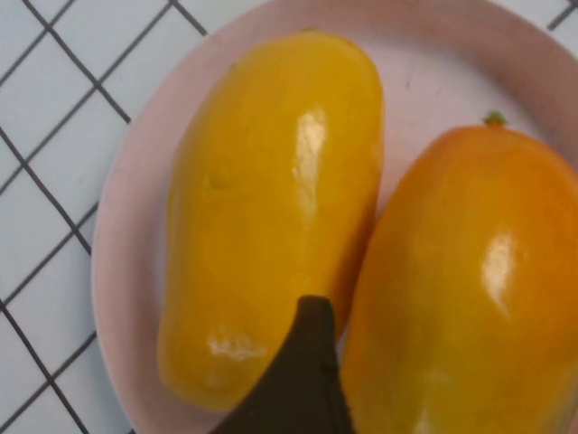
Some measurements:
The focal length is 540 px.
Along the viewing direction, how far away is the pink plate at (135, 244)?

21.7 cm from the camera.

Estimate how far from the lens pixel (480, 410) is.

It's about 12.3 cm away.

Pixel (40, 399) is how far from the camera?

Approximately 23.7 cm.

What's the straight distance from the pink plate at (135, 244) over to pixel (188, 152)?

Looks like 6.5 cm.

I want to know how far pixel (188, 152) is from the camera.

Close to 16.7 cm.

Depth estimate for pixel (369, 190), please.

16.5 cm or so.

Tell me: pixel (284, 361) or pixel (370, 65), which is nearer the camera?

pixel (284, 361)

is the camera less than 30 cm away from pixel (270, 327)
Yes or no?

Yes.

